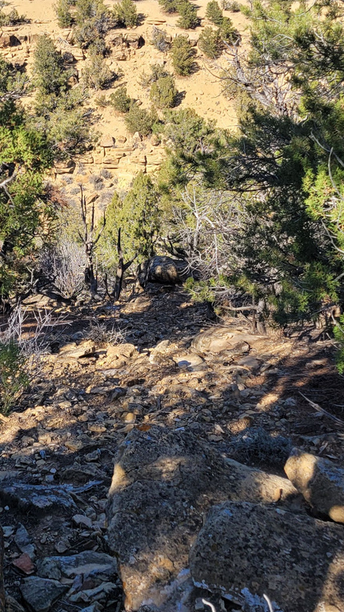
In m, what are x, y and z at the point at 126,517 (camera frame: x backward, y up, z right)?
(-4.27, -1.26, -0.28)

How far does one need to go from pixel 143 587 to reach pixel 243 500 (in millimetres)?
892

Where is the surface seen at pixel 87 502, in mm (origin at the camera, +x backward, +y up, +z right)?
(-5000, -1384, -601)

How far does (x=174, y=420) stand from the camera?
6244 mm

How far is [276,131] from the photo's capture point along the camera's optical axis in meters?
6.39

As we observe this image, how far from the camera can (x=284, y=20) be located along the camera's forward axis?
22.5 ft

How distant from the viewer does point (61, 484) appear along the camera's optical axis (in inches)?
205

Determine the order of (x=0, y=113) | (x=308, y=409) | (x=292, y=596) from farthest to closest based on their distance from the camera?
(x=0, y=113)
(x=308, y=409)
(x=292, y=596)

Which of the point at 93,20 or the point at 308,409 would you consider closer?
the point at 308,409

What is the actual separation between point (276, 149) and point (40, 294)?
475cm

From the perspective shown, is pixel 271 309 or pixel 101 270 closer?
pixel 271 309

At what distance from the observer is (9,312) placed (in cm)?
912

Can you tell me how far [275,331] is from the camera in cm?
882

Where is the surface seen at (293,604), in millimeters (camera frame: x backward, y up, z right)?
(-3739, -1529, 619)

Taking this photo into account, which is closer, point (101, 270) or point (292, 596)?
point (292, 596)

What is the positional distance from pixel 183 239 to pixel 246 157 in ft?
12.9

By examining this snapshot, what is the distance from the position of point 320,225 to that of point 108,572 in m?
3.01

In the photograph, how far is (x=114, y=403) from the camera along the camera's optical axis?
22.0 ft

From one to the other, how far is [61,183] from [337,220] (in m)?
16.3

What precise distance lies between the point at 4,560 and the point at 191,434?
1.99 m

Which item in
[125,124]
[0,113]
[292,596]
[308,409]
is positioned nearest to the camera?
[292,596]

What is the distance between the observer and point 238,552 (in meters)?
3.85

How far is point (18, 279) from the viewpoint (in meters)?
8.40
